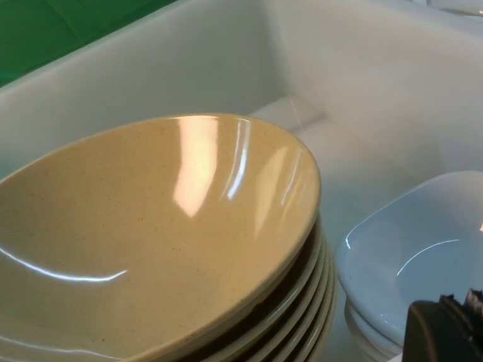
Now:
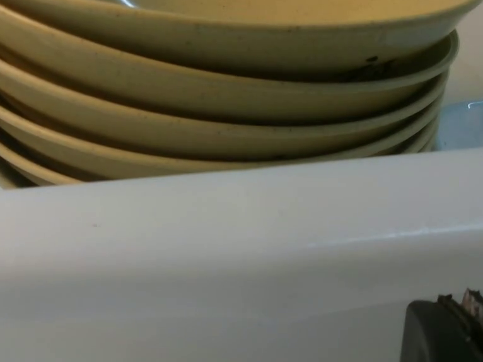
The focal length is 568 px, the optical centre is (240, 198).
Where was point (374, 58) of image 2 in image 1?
[244, 313]
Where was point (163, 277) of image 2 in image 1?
out of view
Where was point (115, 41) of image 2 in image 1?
out of view
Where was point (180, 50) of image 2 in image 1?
out of view
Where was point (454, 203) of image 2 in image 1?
out of view
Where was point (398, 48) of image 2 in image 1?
[257, 298]
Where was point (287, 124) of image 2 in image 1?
out of view
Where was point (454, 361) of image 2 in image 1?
on the gripper
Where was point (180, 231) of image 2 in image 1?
out of view
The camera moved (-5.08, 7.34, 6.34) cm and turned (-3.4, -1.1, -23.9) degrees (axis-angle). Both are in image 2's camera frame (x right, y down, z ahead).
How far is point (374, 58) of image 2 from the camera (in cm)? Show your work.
Same point in image 1: (244, 313)
Lens distortion: small
Without the rotation = (244, 313) rotated by (3.4, 1.1, 23.9) degrees = (215, 273)
Shift in y = 273 − 58 = 215 px
Pixels from centre = 273 − 198 = 75 px
Depth = (focal length × move down − pixels from centre × move ahead) ÷ shift = (568 × 7.34 − 75 × 6.34) ÷ 215 = (4169.12 − 475.5) ÷ 215 = 3693.62 ÷ 215 = 17.2 cm
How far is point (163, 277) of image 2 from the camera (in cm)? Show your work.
Same point in image 1: out of view, so can't triangulate
Estimated depth ≈ 11.6 cm
